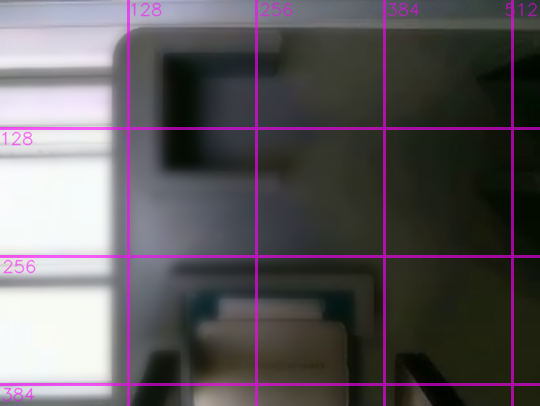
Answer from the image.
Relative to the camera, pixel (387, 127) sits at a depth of 18.7 cm.
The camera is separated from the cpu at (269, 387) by 17.5 cm.
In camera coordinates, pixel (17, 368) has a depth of 19.2 cm.
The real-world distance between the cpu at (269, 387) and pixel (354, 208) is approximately 5.6 cm.
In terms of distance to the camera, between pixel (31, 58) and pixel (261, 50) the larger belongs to pixel (31, 58).
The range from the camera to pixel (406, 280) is 19.0 cm.
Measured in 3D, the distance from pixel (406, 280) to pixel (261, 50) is 8.4 cm.
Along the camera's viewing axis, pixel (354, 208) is 18.8 cm out.
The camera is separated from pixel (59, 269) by 19.1 cm.
